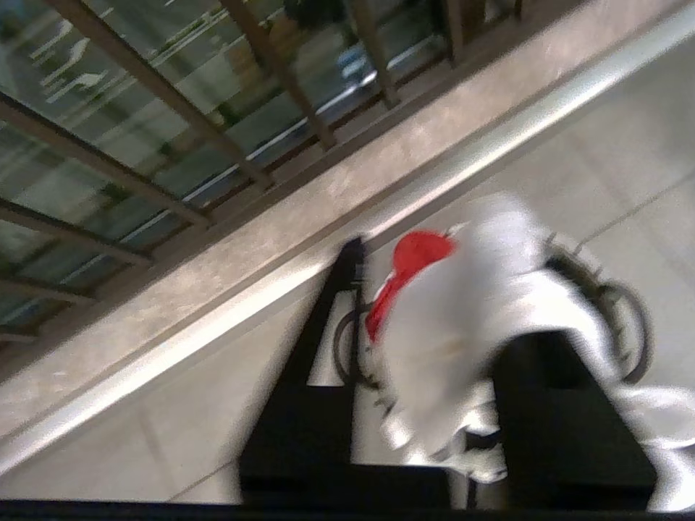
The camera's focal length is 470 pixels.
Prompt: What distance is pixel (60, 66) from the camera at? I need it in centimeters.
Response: 56.5 centimeters

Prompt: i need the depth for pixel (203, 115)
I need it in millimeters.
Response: 687 millimeters

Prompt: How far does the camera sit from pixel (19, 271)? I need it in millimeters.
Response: 818 millimeters

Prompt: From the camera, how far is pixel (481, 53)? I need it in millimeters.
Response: 835 millimeters

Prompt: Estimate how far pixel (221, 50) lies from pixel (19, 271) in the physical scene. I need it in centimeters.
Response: 51.0 centimeters

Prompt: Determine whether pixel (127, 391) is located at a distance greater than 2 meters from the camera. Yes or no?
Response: no

